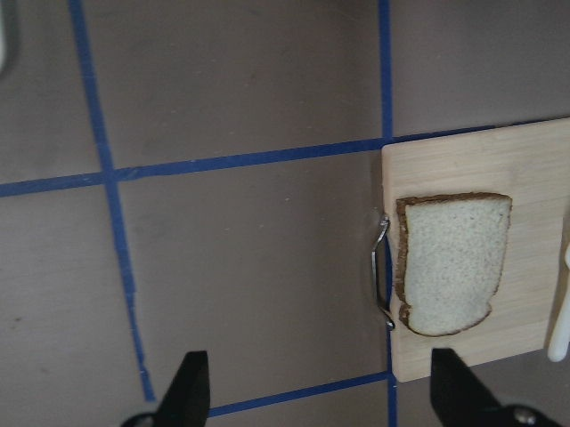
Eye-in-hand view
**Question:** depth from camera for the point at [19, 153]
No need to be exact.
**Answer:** 32 cm

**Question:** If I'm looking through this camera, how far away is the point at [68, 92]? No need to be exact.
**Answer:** 31 cm

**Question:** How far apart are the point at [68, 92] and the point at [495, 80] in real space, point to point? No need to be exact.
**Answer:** 36 cm

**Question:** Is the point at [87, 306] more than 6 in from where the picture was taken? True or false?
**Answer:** True

